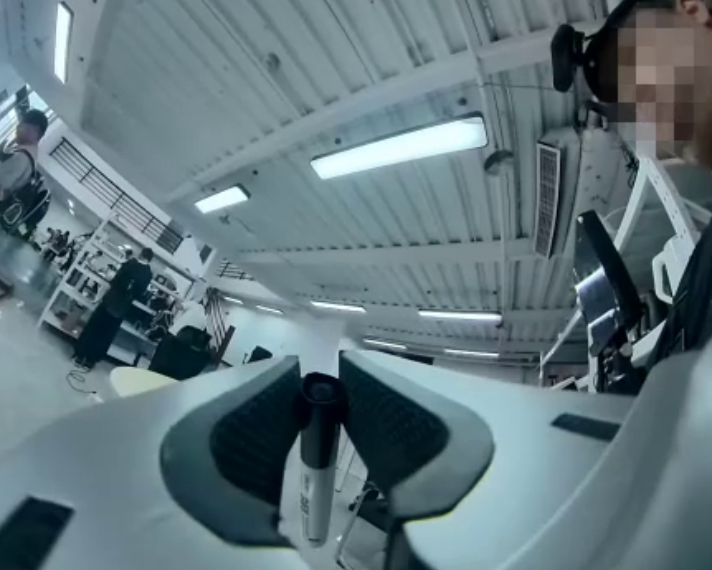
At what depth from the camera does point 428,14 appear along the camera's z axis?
857 millimetres

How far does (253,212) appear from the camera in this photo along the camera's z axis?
3304mm

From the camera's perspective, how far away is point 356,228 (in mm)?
3047

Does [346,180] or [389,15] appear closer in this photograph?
[389,15]

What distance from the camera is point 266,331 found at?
695.6 cm

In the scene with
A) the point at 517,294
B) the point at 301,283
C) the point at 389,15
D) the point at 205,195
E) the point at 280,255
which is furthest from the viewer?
the point at 301,283

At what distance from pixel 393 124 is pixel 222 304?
787.9 centimetres

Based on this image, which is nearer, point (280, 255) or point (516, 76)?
point (516, 76)

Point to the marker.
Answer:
[309,479]

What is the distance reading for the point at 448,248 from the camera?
282.5 cm

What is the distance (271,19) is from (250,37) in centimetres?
23.1

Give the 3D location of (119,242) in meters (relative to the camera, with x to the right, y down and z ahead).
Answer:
(-3.672, -0.488, 2.840)

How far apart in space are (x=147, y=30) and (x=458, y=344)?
766.0cm

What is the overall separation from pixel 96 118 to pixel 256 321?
6.32 m

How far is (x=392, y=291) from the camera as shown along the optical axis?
4.57 metres

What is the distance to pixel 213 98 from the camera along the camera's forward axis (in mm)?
1576

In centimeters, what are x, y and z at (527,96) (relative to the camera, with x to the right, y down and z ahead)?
(115.7, -110.0, 117.3)

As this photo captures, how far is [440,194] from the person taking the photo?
2177mm
